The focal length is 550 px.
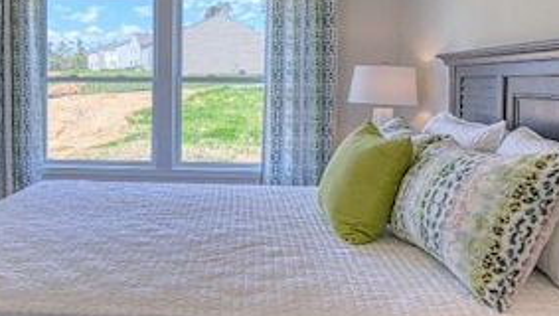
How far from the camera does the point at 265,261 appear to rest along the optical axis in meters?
1.78

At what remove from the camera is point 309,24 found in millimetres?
4027

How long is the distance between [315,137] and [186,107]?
1011 millimetres

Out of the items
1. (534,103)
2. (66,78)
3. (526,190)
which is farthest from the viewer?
(66,78)

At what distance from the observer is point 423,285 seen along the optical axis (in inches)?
64.6

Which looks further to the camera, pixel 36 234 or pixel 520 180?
pixel 36 234

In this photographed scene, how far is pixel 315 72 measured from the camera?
407 centimetres

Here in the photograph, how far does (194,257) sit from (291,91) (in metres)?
2.46

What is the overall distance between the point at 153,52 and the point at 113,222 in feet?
7.60

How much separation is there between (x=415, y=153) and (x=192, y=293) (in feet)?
3.38

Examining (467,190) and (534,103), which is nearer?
(467,190)

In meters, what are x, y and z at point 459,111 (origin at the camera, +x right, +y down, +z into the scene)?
(0.89, -0.26, 3.03)

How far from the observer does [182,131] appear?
4274 millimetres

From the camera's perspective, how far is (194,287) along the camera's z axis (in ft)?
5.05

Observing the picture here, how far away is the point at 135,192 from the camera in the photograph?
263 cm

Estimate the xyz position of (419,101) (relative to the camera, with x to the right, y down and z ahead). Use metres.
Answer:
(0.88, -0.39, 3.83)

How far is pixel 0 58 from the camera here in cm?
385

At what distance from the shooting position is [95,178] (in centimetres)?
416

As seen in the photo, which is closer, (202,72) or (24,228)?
(24,228)

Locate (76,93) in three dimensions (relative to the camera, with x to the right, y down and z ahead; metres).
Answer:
(-1.66, -0.51, 4.19)

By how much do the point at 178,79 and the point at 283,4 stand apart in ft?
3.22

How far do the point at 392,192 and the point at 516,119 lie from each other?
0.77 metres

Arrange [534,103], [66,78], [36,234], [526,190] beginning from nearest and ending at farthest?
[526,190]
[36,234]
[534,103]
[66,78]
